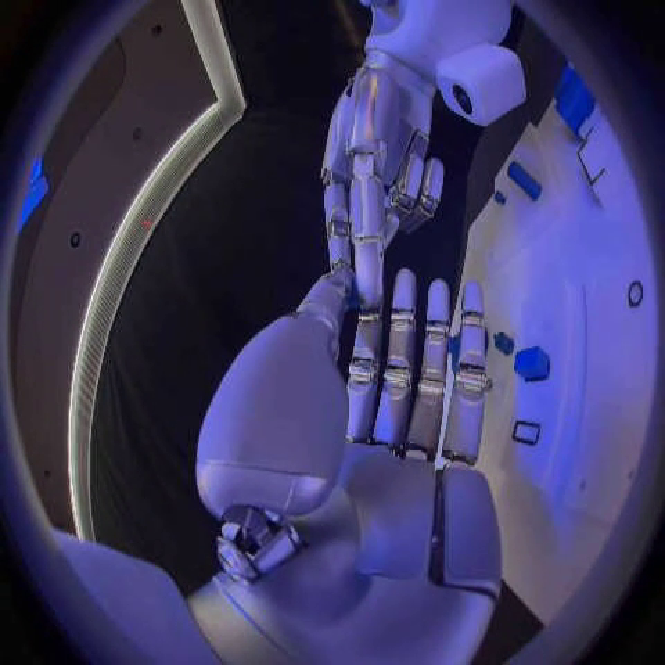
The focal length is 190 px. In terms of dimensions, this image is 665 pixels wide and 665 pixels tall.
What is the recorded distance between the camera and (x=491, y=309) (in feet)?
0.563

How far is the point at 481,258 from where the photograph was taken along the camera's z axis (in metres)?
0.222
